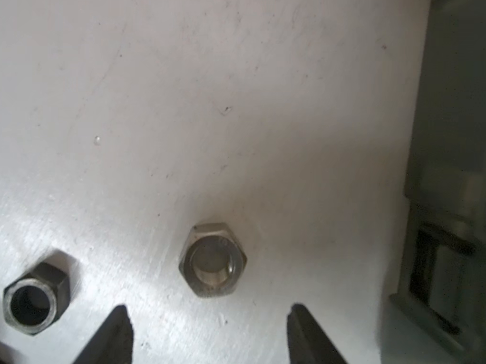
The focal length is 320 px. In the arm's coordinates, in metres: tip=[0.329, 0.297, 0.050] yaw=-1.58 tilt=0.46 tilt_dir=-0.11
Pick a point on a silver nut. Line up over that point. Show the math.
Silver nut: at (213, 260)
Going straight down, the gripper lands at: (203, 279)
Gap right in the picture ≈ 0.005 m
Gap up in the picture ≈ 0.006 m
Picture right, in the arm's axes = (cos(yaw), sin(yaw)) = (cos(-1.58), sin(-1.58)) = (-0.009, -1.000)
Picture up, in the arm's axes = (-sin(yaw), cos(yaw)) = (1.000, -0.009)
Move = gap right * picture right + gap up * picture up = 0.005 * (-0.009, -1.000) + 0.006 * (1.000, -0.009) = (0.006, -0.005) m
Goal = tip + move = (0.329, 0.297) + (0.006, -0.005) = (0.335, 0.292) m
Length of the move = sqrt(0.006^2 + (-0.005)^2) = 0.008 m
Lined up already (within 0.02 m)? 0.008 < 0.02, so yes
